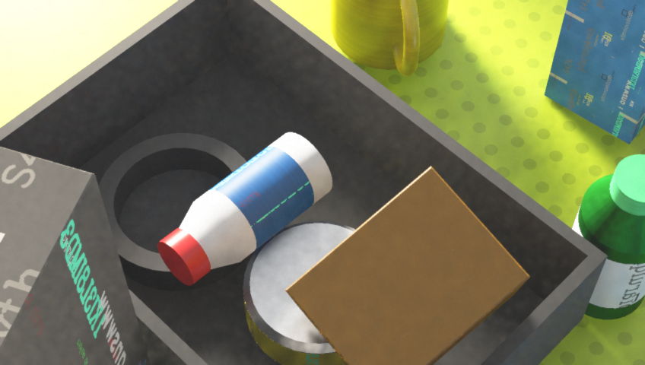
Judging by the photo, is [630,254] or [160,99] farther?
[160,99]

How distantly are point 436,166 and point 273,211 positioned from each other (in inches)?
4.02

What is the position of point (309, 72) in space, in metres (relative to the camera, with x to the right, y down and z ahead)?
(-0.008, -0.068, 0.741)

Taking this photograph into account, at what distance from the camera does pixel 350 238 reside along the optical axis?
1.879ft

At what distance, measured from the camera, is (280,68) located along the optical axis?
2.522ft

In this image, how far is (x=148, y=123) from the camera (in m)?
0.774

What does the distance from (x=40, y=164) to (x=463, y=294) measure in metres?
0.205

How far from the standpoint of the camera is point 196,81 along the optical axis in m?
0.793

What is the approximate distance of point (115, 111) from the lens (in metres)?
0.747

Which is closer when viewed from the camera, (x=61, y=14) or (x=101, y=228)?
(x=101, y=228)

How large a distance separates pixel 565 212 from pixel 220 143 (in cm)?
21.9

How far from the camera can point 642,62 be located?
70.6 cm

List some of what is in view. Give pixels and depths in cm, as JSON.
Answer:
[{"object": "mug", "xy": [383, 33], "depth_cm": 77.1}]

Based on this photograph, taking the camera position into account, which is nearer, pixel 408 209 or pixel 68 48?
pixel 408 209

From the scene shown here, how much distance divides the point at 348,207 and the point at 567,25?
174 mm

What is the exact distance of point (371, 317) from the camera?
0.565 m

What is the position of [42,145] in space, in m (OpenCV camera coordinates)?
(-0.167, -0.022, 0.712)

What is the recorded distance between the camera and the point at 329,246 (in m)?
0.682
